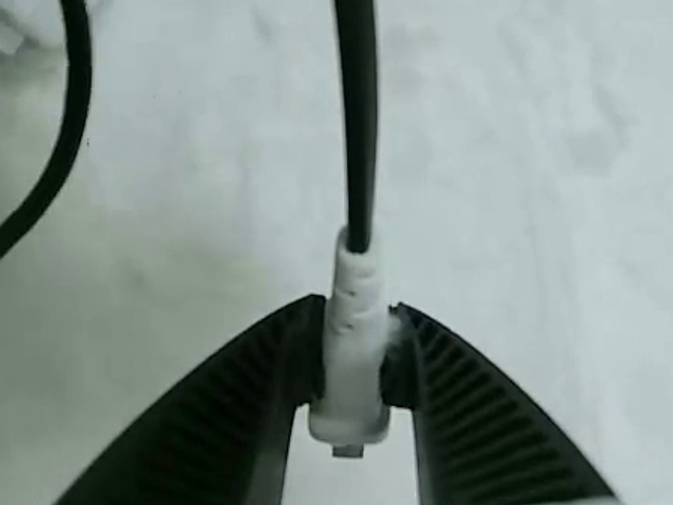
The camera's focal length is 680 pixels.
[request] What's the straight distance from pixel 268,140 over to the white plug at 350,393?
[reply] 9.7 cm.
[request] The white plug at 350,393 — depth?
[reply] 12.6 cm.
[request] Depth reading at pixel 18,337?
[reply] 19.8 cm.
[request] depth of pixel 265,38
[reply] 20.3 cm.
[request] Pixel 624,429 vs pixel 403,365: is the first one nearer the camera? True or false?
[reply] False.
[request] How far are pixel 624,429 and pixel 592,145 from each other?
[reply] 8.2 cm.
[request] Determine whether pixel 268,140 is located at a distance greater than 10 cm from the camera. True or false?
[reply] True.
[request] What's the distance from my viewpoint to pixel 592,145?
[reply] 19.5 cm.
